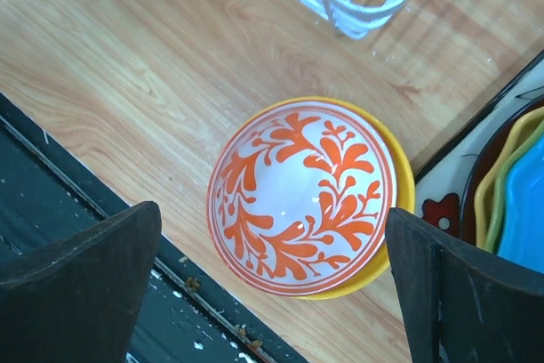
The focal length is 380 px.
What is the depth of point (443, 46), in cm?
27.8
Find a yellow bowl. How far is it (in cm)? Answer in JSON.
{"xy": [529, 128], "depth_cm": 22.4}
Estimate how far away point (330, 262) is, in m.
0.244
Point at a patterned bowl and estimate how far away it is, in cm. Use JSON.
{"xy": [312, 165], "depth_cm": 26.1}
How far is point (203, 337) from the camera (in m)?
0.297
